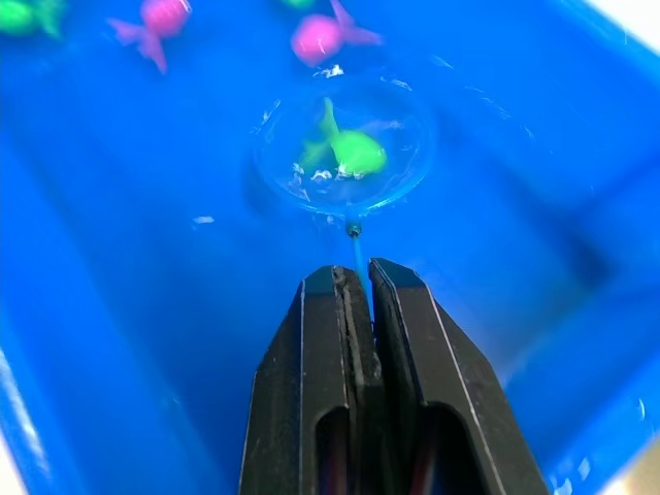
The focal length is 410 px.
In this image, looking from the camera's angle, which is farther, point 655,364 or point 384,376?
point 655,364

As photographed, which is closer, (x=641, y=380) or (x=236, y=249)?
(x=641, y=380)

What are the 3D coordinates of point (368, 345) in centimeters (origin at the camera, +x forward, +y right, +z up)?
(6.7, 0.6, -1.7)

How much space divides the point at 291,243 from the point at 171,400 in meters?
0.066

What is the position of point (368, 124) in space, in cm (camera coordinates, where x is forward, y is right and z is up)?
(15.9, 1.5, 4.8)

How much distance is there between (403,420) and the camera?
60 mm

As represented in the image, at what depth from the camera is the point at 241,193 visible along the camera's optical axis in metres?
0.164

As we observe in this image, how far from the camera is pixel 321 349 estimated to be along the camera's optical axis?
63 millimetres

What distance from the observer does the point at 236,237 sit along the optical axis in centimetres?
15.6

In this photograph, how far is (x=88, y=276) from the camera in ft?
0.466

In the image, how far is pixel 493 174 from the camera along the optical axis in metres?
0.160

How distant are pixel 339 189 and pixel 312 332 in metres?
0.091

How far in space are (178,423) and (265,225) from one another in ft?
0.247

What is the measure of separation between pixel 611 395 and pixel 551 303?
5.0 centimetres

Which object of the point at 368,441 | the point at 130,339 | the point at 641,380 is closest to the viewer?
the point at 368,441

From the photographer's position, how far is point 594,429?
88mm

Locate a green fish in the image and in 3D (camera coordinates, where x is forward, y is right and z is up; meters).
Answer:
(358,154), at (0.149, 0.010, 0.033)

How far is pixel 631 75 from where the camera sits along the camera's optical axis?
0.409ft
